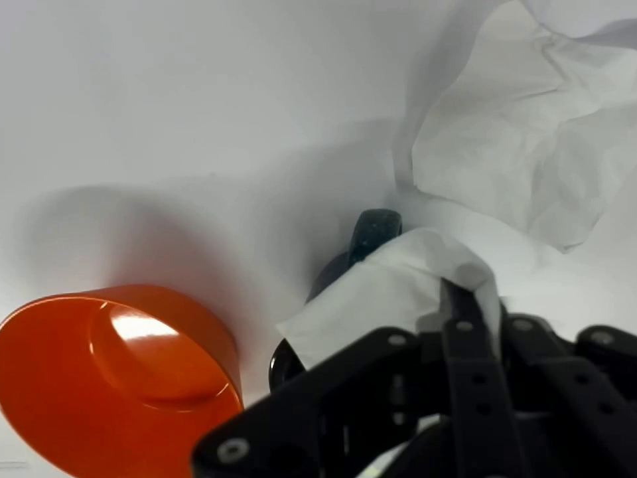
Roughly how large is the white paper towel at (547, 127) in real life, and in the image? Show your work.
True size ≈ 11.9 cm
Edge pixels: (450, 86), (634, 165)
Apparent size = √((634 − 450)² + (165 − 86)²) = 200 px
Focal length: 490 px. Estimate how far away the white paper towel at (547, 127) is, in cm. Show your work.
Depth = focal length × true size ÷ apparent size = 490 × 11.9 ÷ 200 = 29.2 cm
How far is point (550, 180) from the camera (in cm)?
30.1
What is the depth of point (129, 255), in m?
0.36
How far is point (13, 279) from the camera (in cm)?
38.1
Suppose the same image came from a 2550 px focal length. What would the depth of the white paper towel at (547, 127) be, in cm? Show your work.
Depth = focal length × true size ÷ apparent size = 2550 × 11.9 ÷ 200 = 151.7 cm
